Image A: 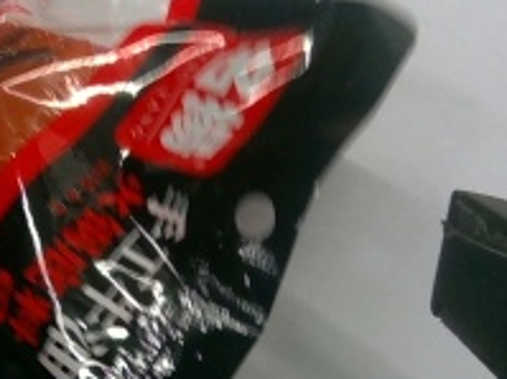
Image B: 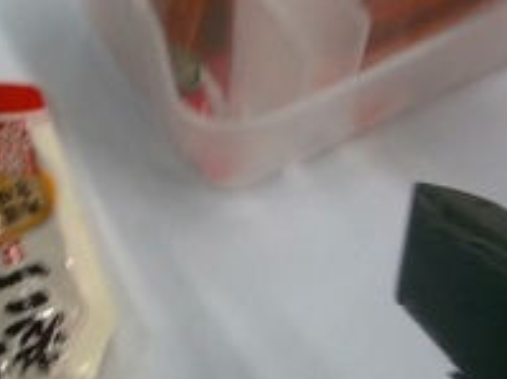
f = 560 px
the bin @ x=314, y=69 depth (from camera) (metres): 0.188
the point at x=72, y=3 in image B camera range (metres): 0.262
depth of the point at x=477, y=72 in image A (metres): 0.180
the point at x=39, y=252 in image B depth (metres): 0.176
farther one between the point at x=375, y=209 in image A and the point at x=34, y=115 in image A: point at x=375, y=209 in image A
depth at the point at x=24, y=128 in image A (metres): 0.124
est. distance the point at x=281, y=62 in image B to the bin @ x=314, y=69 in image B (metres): 0.019
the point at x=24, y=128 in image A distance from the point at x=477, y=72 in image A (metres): 0.133
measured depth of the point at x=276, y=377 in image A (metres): 0.139
